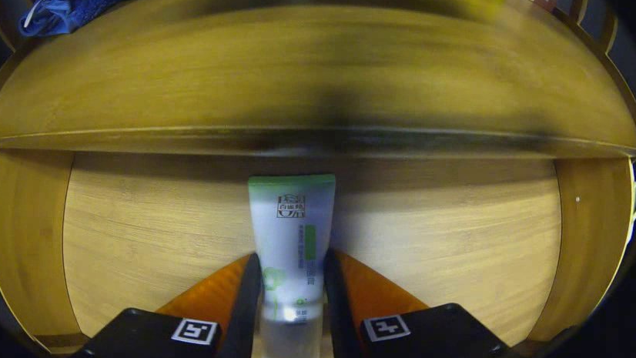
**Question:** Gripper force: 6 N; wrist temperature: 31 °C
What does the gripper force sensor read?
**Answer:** The gripper force reads 6 N.

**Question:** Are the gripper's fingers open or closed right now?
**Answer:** Partly closed, around a tube

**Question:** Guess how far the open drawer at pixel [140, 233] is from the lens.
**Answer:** 16.2 cm.

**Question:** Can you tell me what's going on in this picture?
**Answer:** A gripper with orange and black fingers holds a white and green tube over what looks like an open wooden drawer.

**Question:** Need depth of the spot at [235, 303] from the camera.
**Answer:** 9.1 cm.

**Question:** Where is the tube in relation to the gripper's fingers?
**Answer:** The tube is between the two gripper fingers.

